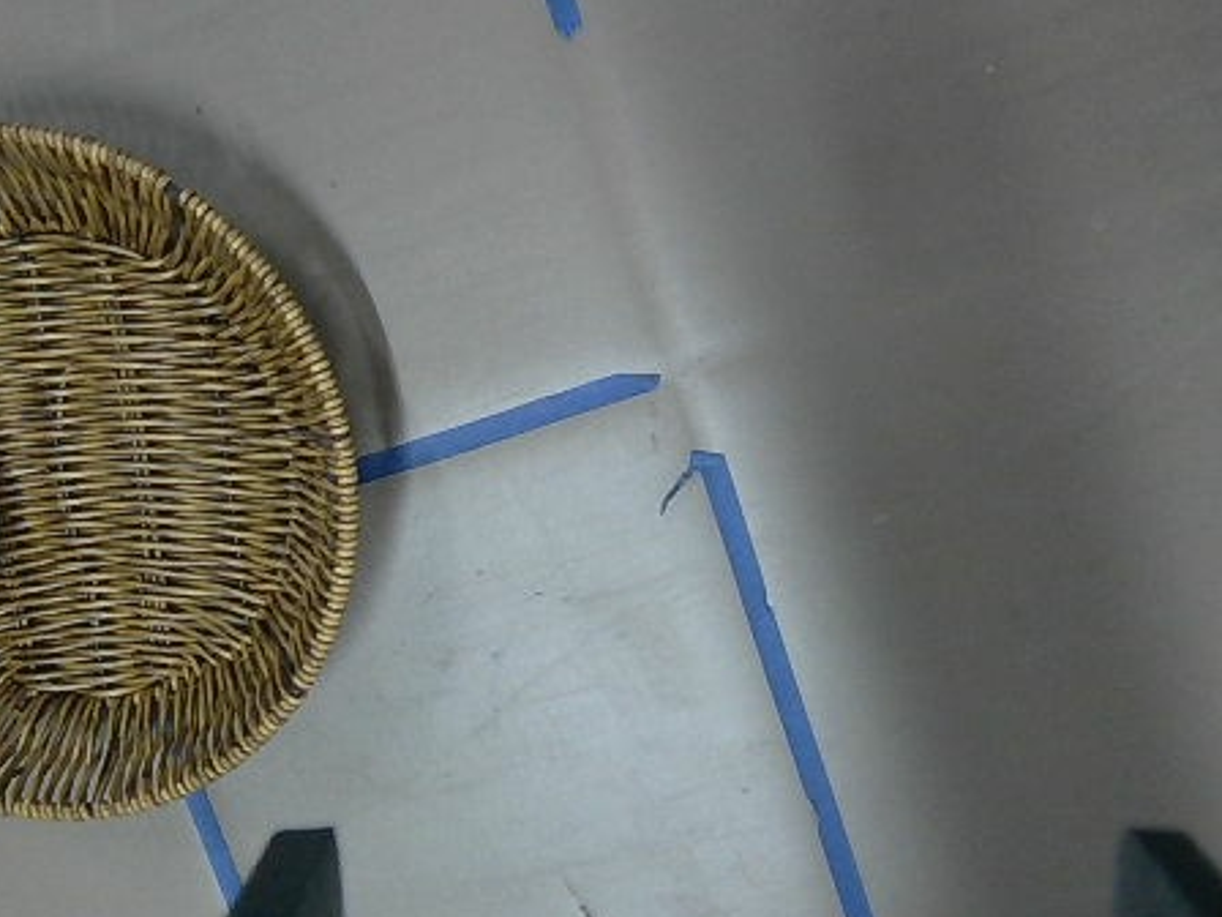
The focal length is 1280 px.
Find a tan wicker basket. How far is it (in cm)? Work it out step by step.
Pixel: (9, 301)
Edges: (36, 132), (36, 814)
Size in the image = 814 - 132 = 682 px
Physical size ~ 24.9 cm
Depth = focal length * physical size / size in the image = 1280 * 24.9 / 682 = 46.7 cm
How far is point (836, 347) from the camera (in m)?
0.444
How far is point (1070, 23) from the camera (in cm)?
41.4
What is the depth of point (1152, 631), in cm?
45.2
